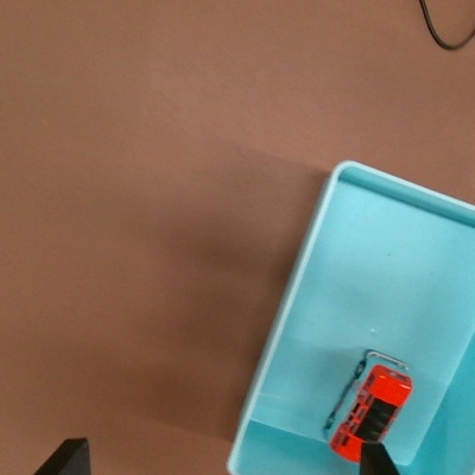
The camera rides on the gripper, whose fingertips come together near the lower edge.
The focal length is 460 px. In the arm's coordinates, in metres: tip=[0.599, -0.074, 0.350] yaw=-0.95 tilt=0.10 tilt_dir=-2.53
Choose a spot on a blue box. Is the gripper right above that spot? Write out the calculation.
Blue box: at (424, 278)
Spot straight below the gripper: (246, 274)
Gap right in the image: about 0.196 m
Gap up in the image: about -0.006 m
Image right, in the arm's axes = (cos(yaw), sin(yaw)) = (cos(-0.95), sin(-0.95)) = (0.582, -0.813)
Image up, in the arm's axes = (-sin(yaw), cos(yaw)) = (0.813, 0.582)
Move = gap right * image right + gap up * image up = 0.196 * (0.582, -0.813) + (-0.006) * (0.813, 0.582) = (0.109, -0.163) m
New position = tip + move = (0.599, -0.074) + (0.109, -0.163) = (0.708, -0.237) m
Distance to move = sqrt(0.109^2 + (-0.163)^2) = 0.196 m
Lined up (within 0.02 m)? 0.196 >= 0.02, so no
